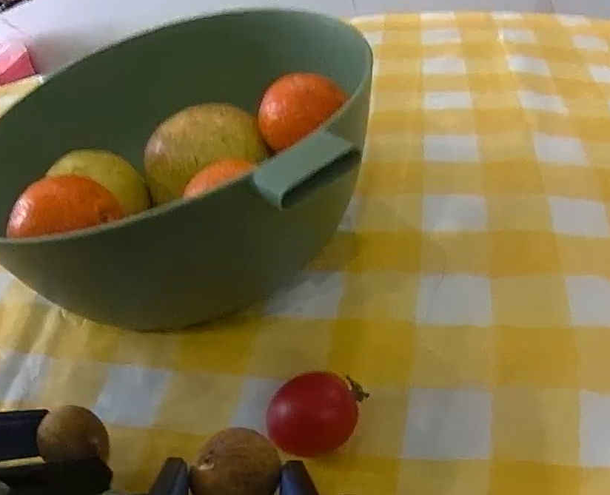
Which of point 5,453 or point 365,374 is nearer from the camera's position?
point 5,453

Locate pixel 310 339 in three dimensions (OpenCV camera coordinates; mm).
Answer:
(2, 36, 217)

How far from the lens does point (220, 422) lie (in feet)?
0.641

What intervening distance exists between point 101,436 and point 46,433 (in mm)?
19

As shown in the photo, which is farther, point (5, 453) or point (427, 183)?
point (427, 183)

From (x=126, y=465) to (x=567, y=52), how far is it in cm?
40.6

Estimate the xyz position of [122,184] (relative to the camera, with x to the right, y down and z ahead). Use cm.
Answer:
(-8.0, -3.0, 23.9)

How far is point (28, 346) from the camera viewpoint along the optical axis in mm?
240

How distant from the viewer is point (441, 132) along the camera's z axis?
311mm

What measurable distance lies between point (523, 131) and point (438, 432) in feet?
0.649

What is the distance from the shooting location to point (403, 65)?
0.385 metres

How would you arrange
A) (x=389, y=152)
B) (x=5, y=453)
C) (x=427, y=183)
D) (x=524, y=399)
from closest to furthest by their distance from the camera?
1. (x=5, y=453)
2. (x=524, y=399)
3. (x=427, y=183)
4. (x=389, y=152)

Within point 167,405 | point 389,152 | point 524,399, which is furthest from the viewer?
point 389,152

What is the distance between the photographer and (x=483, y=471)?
0.164 m

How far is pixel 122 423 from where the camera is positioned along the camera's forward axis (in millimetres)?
202

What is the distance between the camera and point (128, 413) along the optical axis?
205 mm

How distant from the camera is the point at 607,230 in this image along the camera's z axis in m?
0.234

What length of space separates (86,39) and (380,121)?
67.54 inches

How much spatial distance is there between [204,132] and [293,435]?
0.435ft

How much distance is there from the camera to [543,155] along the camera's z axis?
0.927ft

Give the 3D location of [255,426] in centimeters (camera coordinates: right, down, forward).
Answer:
(-1.7, 6.4, 19.1)

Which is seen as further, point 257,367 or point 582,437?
point 257,367

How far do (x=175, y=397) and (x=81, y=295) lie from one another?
0.055 metres
